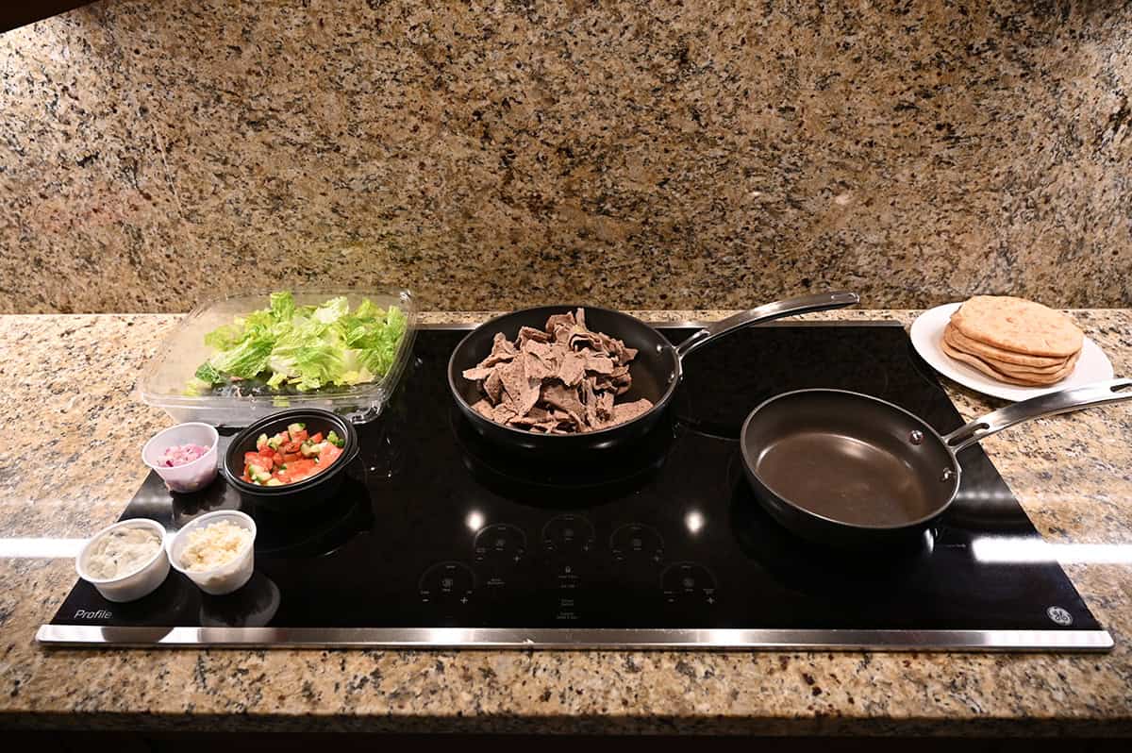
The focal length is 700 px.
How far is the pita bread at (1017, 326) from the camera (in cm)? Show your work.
Edge pixels: (952, 314), (1082, 346)
True span ≈ 22.5 cm
Apparent span = sqrt((1082 - 952)^2 + (346 - 314)^2) = 134 px
Distance from the camera = focal length * true span / apparent span = 700 * 22.5 / 134 = 117.5 cm
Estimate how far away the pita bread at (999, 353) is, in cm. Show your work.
Edge pixels: (943, 332), (1067, 361)
True span ≈ 21.0 cm
Apparent span = sqrt((1067 - 943)^2 + (361 - 332)^2) = 127 px
Distance from the camera = focal length * true span / apparent span = 700 * 21.0 / 127 = 115.7 cm
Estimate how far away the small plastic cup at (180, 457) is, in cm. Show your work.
Edge pixels: (141, 456), (218, 456)
True span ≈ 11.4 cm
Apparent span = 218 - 141 = 77 px
Distance from the camera = focal length * true span / apparent span = 700 * 11.4 / 77 = 103.6 cm
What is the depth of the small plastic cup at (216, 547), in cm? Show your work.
Edge pixels: (167, 552), (254, 552)
True span ≈ 10.9 cm
Apparent span = 254 - 167 = 87 px
Distance from the camera = focal length * true span / apparent span = 700 * 10.9 / 87 = 87.7 cm
